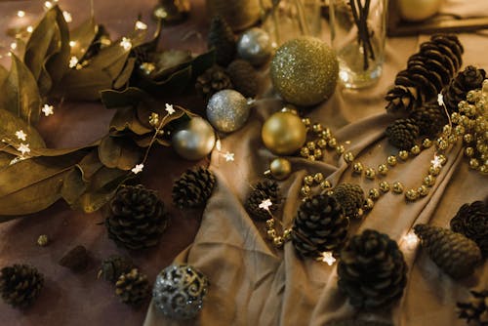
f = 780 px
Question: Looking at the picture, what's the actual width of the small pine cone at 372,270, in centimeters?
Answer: 5.9 centimeters.

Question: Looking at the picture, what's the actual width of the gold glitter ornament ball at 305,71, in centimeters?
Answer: 7.4 centimeters.

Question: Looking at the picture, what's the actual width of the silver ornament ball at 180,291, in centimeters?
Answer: 5.1 centimeters.

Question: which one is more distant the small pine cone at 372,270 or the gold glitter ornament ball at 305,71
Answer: The gold glitter ornament ball.

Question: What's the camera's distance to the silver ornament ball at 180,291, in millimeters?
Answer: 702 millimeters.

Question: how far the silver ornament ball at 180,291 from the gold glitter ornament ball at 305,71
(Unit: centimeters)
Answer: 27.7 centimeters.

